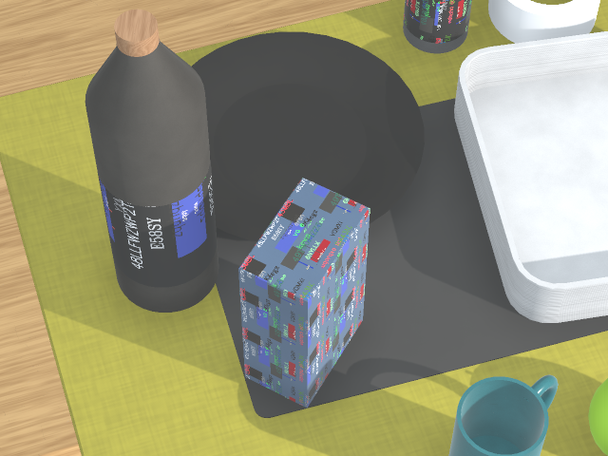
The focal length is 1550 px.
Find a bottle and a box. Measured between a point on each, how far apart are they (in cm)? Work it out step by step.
Bottle: at (154, 168), depth ≈ 113.5 cm
Box: at (304, 291), depth ≈ 112.0 cm
Difference in the image plane ≈ 14.2 cm
Depth difference = 113.5 - 112.0 = 1.5 cm
Straight-line distance = sqrt(difference in the image plane^2 + depth difference^2) = sqrt(14.2^2 + 1.5^2) = 14.3 cm
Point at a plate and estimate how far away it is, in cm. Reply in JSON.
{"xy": [305, 126], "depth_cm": 140.9}
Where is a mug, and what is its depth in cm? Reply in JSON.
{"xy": [503, 417], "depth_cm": 120.7}
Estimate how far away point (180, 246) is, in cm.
122.7
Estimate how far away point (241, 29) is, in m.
2.698
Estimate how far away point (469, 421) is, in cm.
120.3
